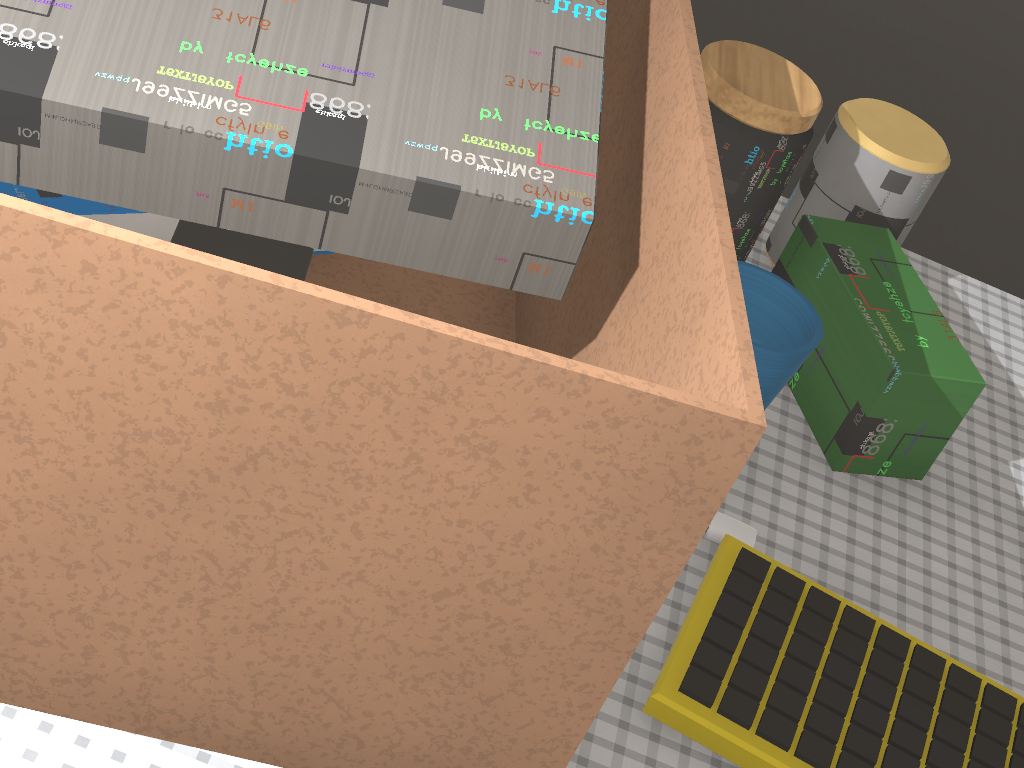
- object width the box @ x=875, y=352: 0.09 m
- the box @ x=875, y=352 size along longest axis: 0.15 m
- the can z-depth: 1.06 m
